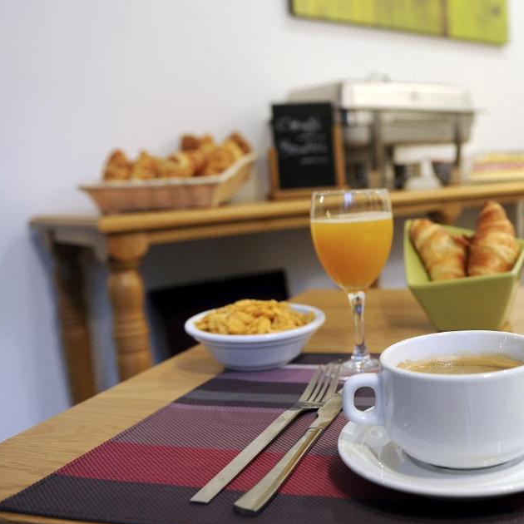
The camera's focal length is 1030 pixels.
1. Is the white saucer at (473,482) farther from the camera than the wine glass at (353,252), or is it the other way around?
The wine glass
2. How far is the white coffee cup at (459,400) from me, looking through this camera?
Approximately 70.1 cm
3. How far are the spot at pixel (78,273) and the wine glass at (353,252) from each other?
Approximately 85.1 cm
